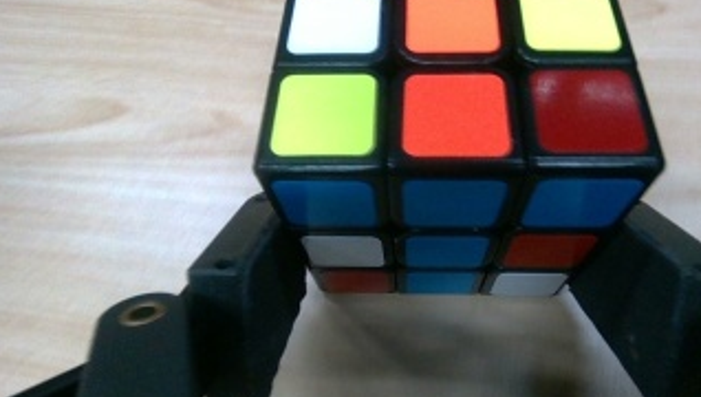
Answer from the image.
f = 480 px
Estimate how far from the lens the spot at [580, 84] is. Its depth is about 6.1 cm.
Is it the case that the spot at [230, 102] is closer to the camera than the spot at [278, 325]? No.
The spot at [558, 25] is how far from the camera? Depth: 6.5 cm.
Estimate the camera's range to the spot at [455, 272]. I'd estimate 8.7 cm.
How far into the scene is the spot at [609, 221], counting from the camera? It's roughly 6.7 cm from the lens.
